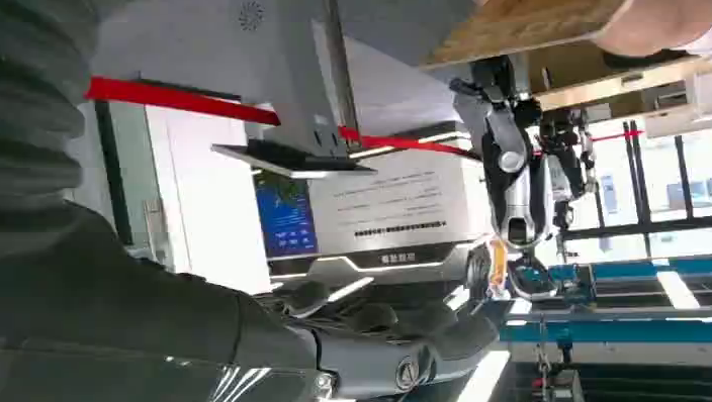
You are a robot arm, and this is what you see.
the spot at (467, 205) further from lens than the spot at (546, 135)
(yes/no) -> yes
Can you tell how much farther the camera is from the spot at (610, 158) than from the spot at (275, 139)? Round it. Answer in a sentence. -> The camera's distance to the spot at (610, 158) is greater than its distance to the spot at (275, 139) by 4.2 m.
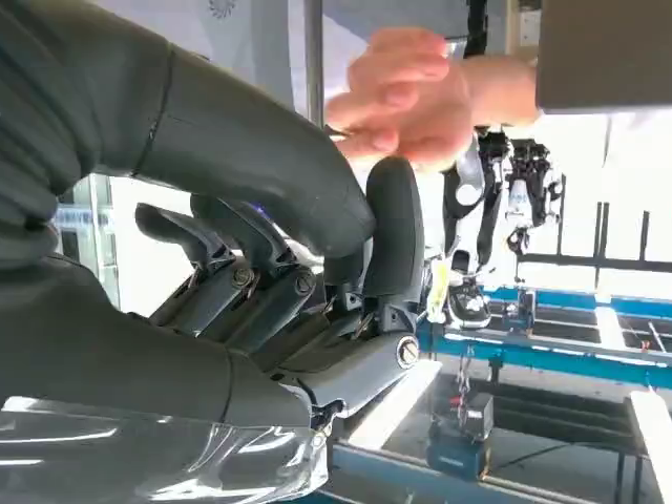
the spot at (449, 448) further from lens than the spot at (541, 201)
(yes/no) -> no
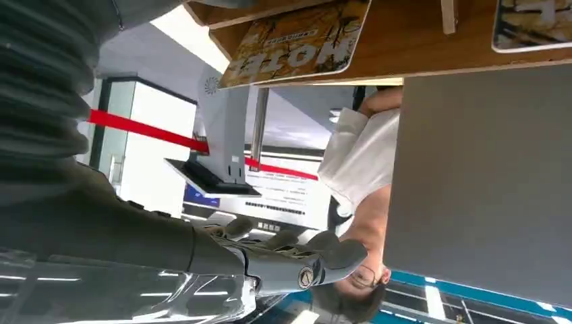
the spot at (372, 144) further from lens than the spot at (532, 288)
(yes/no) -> yes
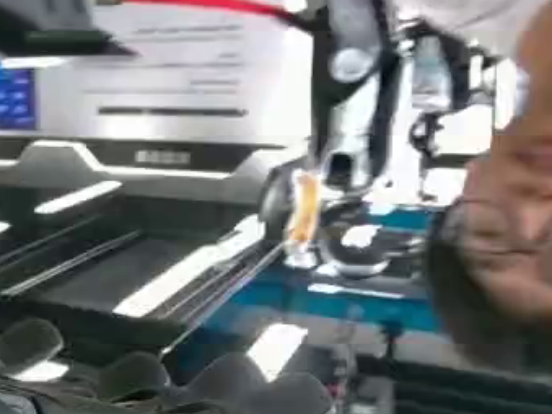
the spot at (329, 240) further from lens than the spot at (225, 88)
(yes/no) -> no
